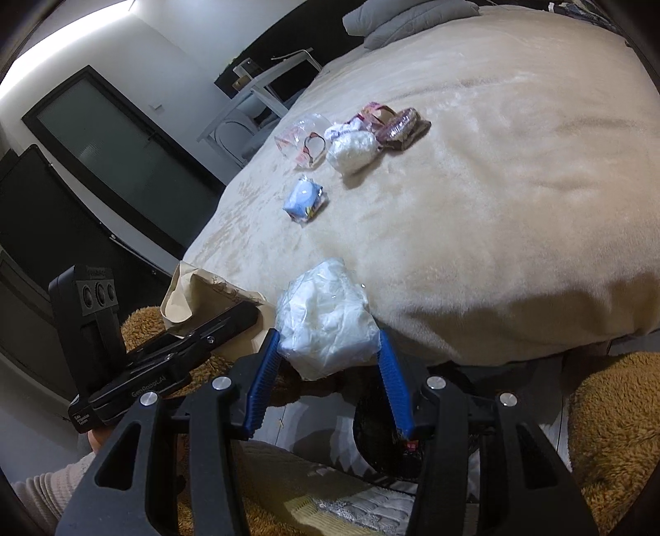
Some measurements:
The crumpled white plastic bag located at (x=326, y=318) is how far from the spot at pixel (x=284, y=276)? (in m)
0.16 m
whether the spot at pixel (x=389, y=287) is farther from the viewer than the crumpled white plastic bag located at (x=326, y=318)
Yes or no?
yes
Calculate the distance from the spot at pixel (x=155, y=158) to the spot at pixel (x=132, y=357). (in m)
1.78 m
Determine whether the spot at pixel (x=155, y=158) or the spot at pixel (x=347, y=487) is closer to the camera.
the spot at pixel (x=347, y=487)
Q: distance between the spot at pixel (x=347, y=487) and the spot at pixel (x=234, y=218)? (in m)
0.55 m
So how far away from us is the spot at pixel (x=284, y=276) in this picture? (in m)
0.27 m
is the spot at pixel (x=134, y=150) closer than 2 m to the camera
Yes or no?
yes
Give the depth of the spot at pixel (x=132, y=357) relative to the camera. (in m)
0.16 m
